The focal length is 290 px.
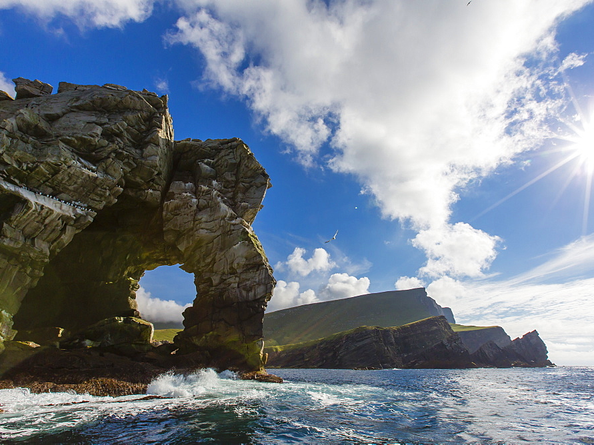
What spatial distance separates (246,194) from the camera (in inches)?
1998

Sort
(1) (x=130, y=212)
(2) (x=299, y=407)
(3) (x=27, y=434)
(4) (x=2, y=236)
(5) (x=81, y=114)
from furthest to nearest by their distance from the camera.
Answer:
(1) (x=130, y=212) → (5) (x=81, y=114) → (4) (x=2, y=236) → (2) (x=299, y=407) → (3) (x=27, y=434)

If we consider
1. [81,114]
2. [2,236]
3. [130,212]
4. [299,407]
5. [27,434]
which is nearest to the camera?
[27,434]

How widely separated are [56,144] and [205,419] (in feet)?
105

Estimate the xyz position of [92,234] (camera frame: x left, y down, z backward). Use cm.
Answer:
(3198, 193, -4590)

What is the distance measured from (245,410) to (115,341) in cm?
2810

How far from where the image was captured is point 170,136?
48494 millimetres

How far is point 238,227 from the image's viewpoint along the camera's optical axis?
44.4 metres

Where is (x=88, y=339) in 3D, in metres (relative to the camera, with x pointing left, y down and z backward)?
(25.58, 14.33, -36.00)

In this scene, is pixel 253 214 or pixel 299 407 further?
pixel 253 214

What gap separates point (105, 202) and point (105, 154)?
5.97 meters

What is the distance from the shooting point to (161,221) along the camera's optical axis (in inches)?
1834

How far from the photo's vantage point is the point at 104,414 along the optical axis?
53.4 feet

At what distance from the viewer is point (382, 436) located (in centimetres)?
1326

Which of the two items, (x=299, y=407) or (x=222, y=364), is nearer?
(x=299, y=407)

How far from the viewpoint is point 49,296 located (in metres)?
43.2

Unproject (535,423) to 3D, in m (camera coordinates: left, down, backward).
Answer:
(-12.71, 10.71, -15.61)

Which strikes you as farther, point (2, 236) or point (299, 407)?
point (2, 236)

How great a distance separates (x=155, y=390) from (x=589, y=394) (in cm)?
4238

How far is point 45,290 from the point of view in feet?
139

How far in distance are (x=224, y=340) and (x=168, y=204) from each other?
21.1m

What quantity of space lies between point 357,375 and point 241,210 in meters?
46.6

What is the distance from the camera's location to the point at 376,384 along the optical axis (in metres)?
40.1
